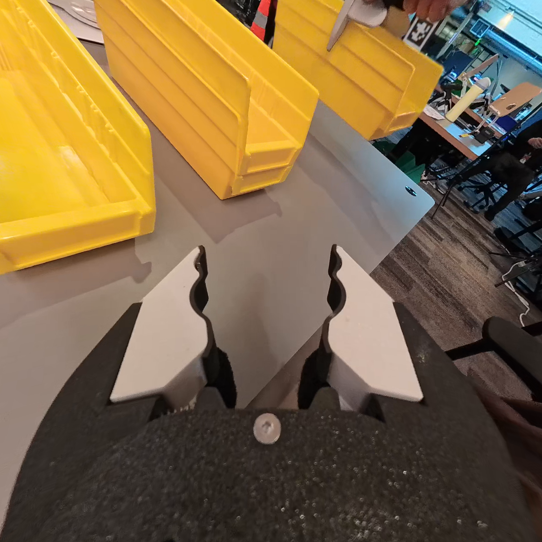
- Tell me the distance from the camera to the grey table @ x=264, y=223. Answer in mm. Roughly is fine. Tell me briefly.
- Roughly 290 mm from the viewpoint.
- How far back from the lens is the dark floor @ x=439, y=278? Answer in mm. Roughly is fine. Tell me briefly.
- Estimated at 1750 mm.
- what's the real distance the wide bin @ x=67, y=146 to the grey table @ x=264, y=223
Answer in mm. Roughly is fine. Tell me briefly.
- 218 mm or so.
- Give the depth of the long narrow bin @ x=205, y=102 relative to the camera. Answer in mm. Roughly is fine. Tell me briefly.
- 220 mm.
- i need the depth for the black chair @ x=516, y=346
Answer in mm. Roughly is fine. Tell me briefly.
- Approximately 326 mm.
